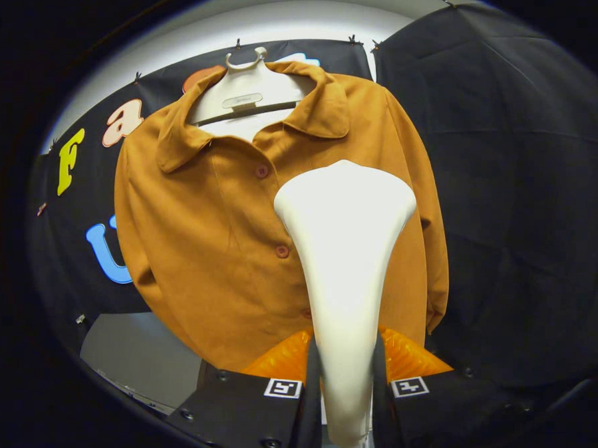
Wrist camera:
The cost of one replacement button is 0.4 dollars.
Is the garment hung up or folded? Hung up
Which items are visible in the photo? A garment, a hanger, a white object, dark cloth, decorative letters and a gripper
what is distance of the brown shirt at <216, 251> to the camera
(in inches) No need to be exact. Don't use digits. Nine inches.
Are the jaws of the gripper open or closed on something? Closed on a white object
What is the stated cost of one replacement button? 0.4 dollars
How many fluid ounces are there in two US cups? There are 16 US fluid ounces in two US cups.
